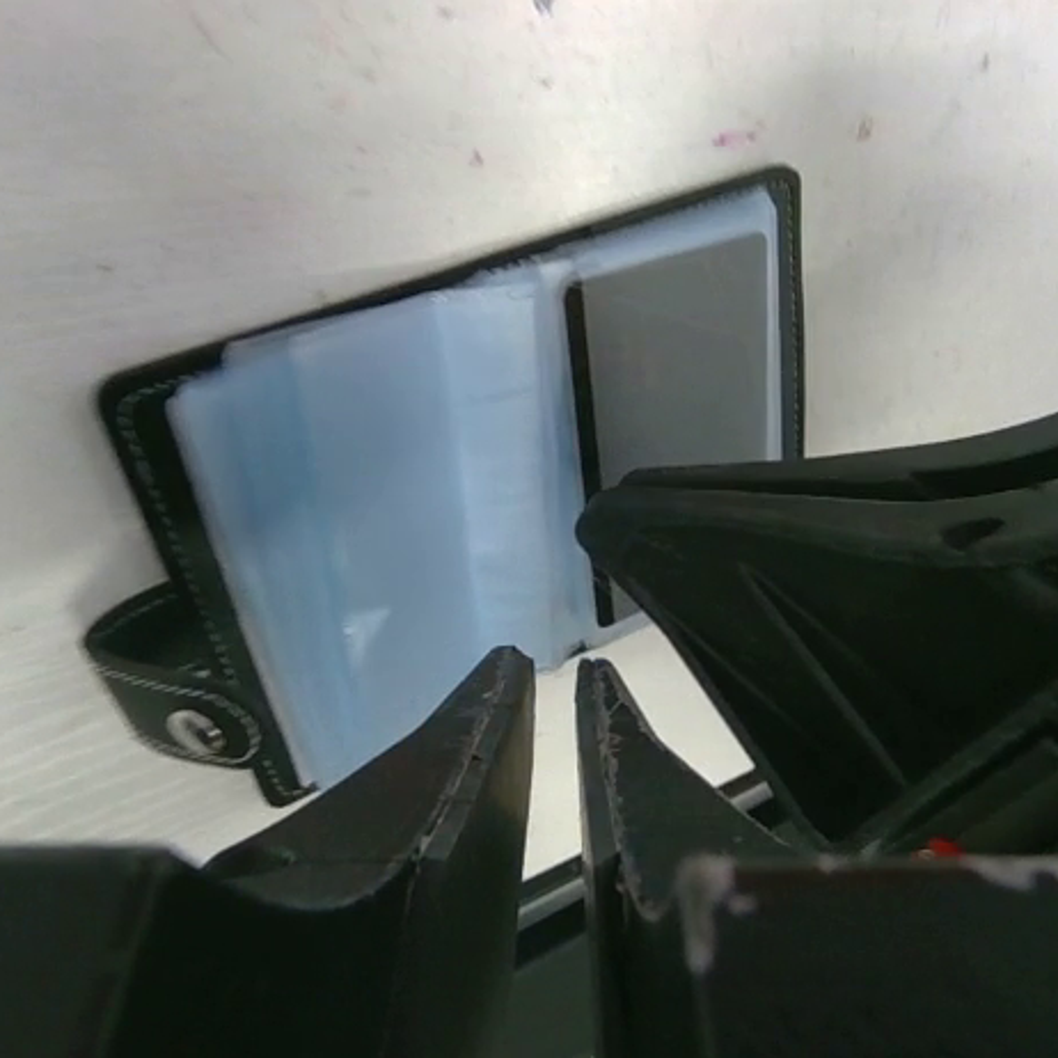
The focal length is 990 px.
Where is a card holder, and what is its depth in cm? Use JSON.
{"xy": [372, 447], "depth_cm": 19.2}
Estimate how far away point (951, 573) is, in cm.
15.3
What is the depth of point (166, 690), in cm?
18.7
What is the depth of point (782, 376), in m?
0.244
